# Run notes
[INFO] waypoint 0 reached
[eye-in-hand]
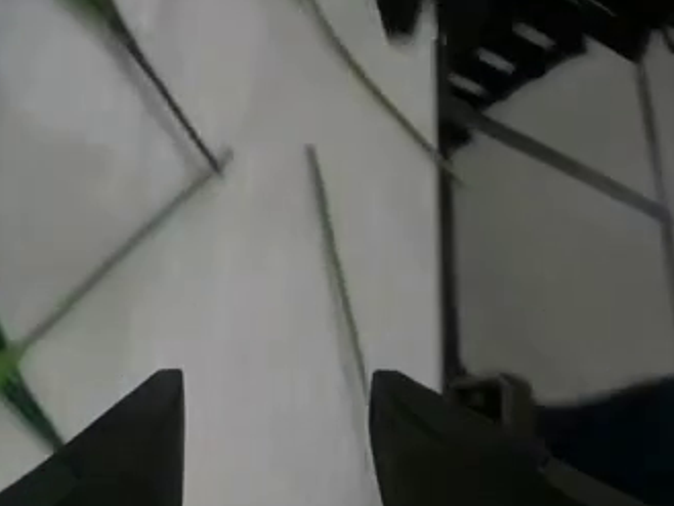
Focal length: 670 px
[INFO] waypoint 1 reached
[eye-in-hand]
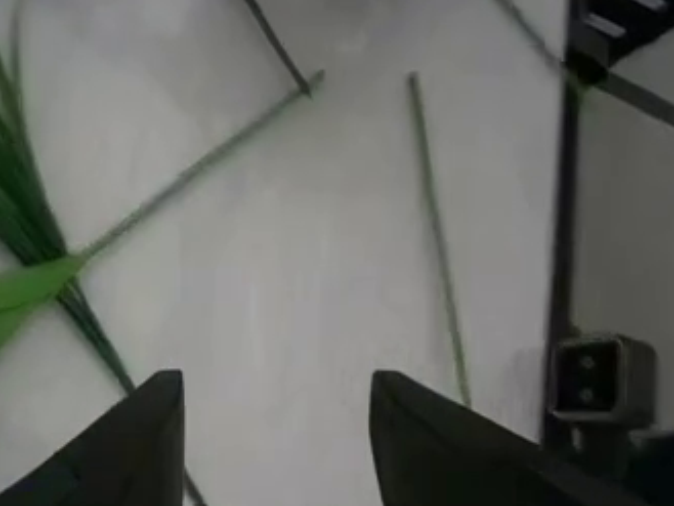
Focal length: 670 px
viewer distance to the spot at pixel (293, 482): 31 centimeters
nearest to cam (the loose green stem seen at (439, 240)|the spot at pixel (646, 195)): the loose green stem seen at (439, 240)
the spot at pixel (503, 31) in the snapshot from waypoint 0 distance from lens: 72 centimeters
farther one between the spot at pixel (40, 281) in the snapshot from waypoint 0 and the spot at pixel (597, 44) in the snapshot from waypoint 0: the spot at pixel (597, 44) in the snapshot from waypoint 0
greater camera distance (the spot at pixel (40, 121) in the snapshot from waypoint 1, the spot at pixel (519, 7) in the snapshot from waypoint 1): the spot at pixel (519, 7) in the snapshot from waypoint 1
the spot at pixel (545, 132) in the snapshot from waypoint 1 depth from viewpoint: 46 centimeters
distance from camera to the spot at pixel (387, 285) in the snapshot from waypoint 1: 37 centimeters
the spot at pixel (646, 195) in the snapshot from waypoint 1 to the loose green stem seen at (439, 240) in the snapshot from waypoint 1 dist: 154 centimeters
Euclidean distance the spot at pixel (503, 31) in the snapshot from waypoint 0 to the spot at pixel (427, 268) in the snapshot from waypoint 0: 35 centimeters
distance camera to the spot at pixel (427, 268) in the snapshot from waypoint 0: 47 centimeters
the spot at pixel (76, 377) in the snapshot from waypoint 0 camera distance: 30 centimeters
